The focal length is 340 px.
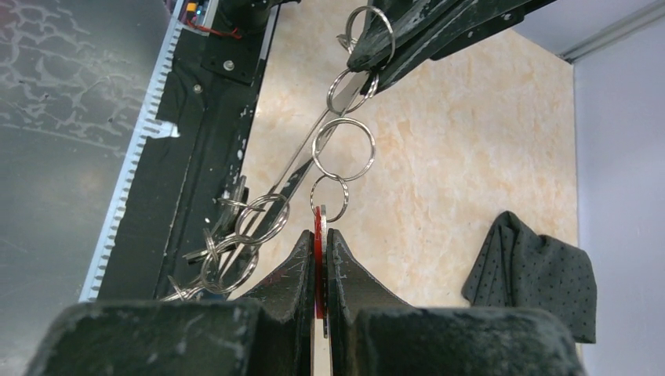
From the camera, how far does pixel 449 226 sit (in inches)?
22.50

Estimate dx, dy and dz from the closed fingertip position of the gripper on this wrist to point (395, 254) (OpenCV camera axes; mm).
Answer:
(100, 77, 370)

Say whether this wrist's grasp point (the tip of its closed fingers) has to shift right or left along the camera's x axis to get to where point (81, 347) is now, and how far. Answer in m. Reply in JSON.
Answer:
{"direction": "left", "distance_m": 0.019}

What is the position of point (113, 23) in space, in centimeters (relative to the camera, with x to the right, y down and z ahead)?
(-26.6, -20.2, 40.5)

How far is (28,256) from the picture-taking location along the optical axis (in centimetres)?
33.7

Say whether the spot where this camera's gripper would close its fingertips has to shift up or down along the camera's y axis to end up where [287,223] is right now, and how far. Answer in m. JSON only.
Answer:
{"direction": "down", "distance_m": 0.025}

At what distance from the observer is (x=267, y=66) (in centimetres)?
48.6

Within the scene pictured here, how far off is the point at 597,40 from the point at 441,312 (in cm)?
103.4

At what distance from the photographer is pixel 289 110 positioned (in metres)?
0.489

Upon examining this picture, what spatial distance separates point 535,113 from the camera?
0.722 meters

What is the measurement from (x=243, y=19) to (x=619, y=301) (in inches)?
32.39

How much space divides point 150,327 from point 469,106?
69.1cm

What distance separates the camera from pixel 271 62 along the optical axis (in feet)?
1.608

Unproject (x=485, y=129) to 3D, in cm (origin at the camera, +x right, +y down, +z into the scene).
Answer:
(29.4, -11.7, 64.8)

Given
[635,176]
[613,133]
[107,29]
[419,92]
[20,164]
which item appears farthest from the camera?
[613,133]

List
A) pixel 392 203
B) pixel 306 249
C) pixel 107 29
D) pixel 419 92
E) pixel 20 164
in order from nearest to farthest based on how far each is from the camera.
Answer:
pixel 306 249, pixel 20 164, pixel 107 29, pixel 392 203, pixel 419 92

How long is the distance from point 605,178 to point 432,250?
0.469 metres

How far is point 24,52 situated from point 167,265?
277 millimetres

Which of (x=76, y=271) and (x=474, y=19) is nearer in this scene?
(x=474, y=19)

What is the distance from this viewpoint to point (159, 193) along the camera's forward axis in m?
0.395

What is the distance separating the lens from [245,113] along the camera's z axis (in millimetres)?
459

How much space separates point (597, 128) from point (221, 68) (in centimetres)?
80.4

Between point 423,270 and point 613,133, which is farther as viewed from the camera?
point 613,133

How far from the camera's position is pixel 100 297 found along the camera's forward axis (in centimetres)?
35.4

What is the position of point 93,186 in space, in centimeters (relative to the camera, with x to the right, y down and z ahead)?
(-26.3, -0.4, 36.9)

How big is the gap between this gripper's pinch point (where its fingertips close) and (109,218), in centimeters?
32.9

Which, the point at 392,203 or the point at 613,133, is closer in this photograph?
the point at 392,203
